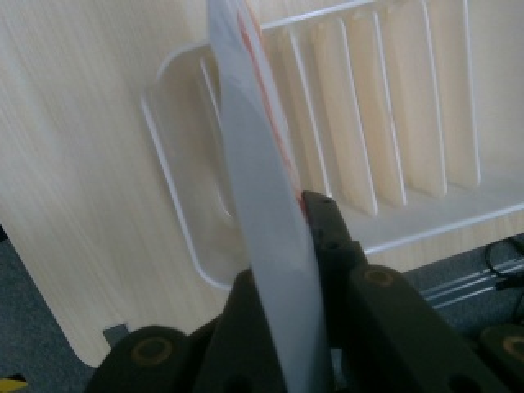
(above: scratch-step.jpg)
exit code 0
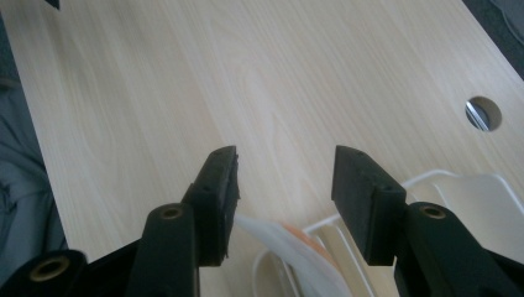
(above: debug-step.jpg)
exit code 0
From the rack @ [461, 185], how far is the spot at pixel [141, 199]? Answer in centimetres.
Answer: Around 36 cm, point to point.
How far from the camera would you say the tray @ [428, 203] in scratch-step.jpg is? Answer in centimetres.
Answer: Close to 24 cm.
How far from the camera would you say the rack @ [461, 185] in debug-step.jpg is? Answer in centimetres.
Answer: Looks like 30 cm.
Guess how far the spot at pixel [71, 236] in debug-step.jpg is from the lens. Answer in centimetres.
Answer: It's about 28 cm away.
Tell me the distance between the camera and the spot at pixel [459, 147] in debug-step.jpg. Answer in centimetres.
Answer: Roughly 34 cm.
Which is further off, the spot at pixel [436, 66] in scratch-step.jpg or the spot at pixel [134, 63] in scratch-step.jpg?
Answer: The spot at pixel [134, 63] in scratch-step.jpg is the farther one.
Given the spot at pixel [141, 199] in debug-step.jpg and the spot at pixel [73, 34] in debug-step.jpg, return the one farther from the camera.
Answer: Farther: the spot at pixel [73, 34] in debug-step.jpg
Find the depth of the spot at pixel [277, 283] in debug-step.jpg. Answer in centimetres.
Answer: Roughly 28 cm.
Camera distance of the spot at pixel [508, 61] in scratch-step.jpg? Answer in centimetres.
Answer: Somewhere near 22 cm.
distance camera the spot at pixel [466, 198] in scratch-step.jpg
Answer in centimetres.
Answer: It's roughly 24 cm from the lens.
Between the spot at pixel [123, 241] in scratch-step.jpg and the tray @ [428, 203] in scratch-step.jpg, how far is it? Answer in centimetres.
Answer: It comes to 24 cm.
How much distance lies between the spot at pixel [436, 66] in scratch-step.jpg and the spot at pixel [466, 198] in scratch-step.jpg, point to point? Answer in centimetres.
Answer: Approximately 9 cm.
